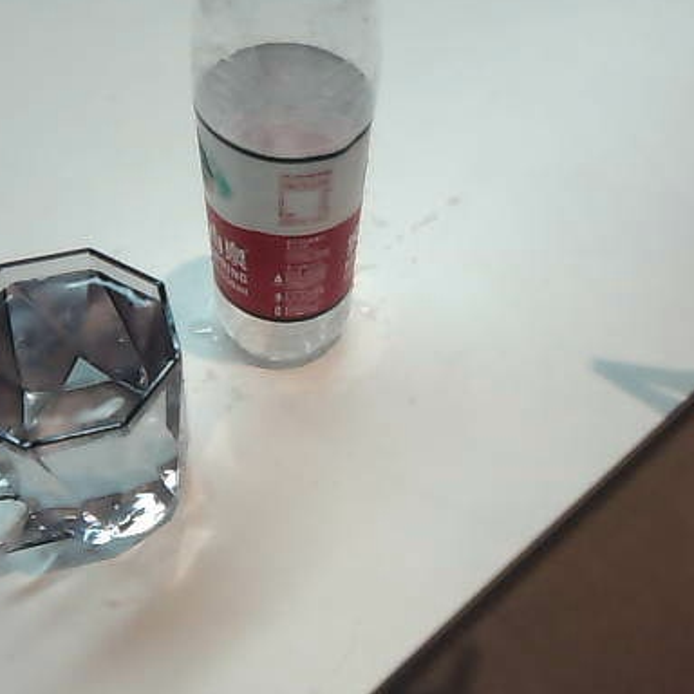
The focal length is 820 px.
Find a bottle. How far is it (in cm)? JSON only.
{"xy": [286, 46], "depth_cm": 26.1}
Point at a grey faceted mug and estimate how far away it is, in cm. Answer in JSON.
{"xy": [40, 454], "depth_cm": 26.0}
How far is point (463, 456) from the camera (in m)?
0.37
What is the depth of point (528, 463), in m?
0.37
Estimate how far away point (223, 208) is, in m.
0.32
